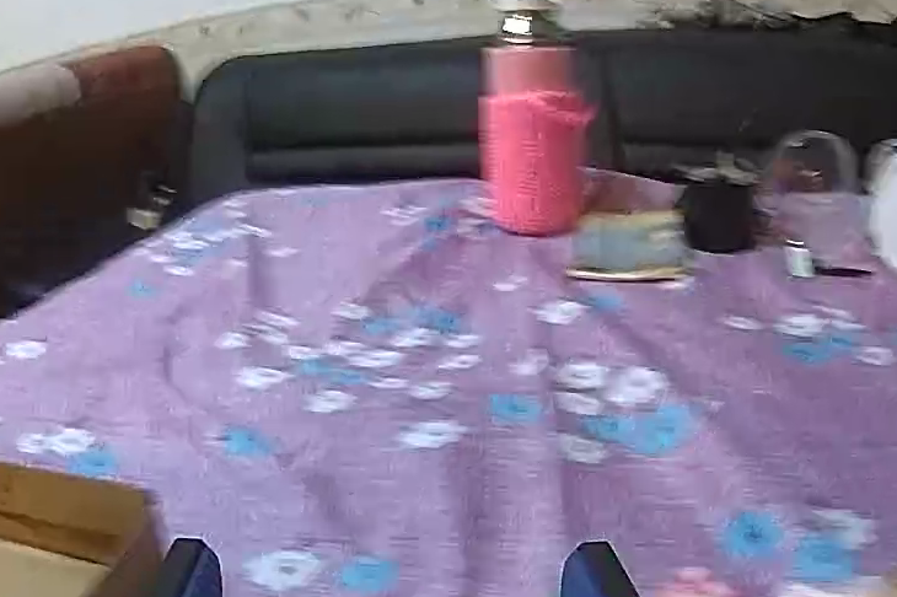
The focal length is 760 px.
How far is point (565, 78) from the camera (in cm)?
53.2
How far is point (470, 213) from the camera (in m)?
0.624
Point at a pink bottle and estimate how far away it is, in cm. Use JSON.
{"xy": [532, 111], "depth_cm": 53.2}
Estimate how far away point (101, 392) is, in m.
0.410
